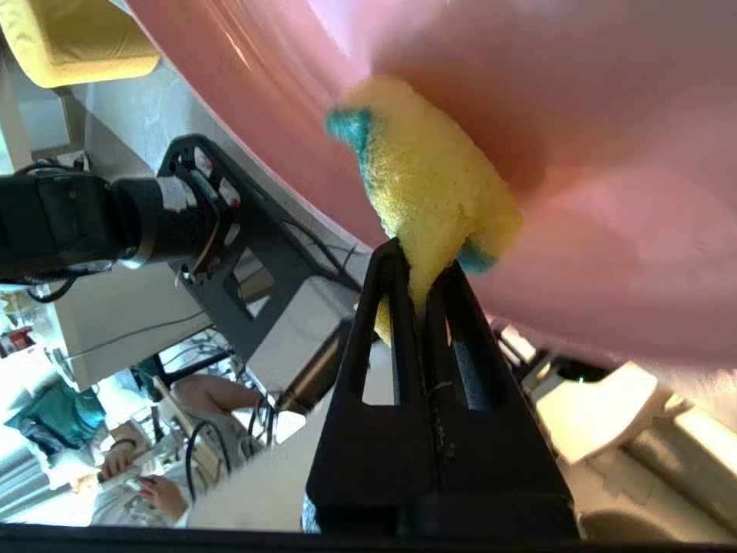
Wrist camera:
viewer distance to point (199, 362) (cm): 230
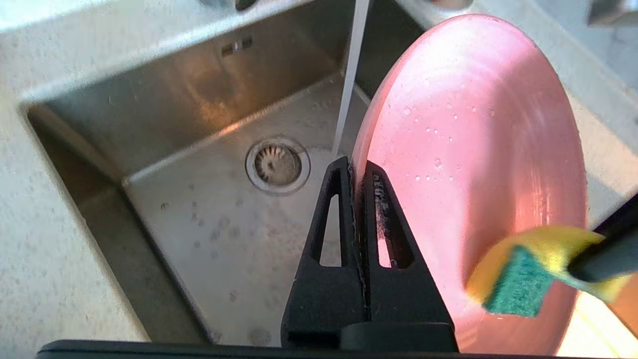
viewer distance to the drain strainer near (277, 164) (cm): 59
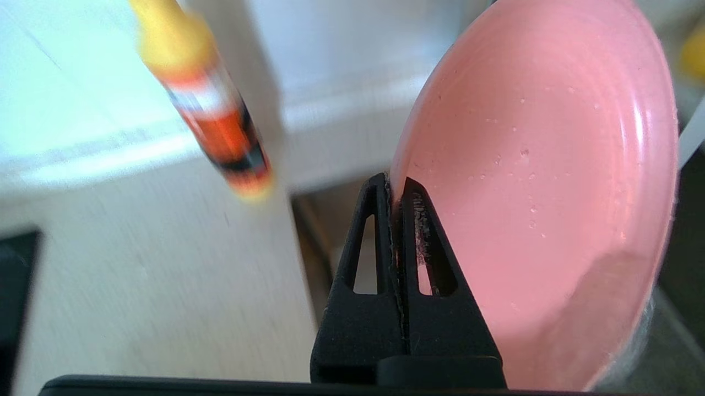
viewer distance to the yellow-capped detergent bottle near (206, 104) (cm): 32
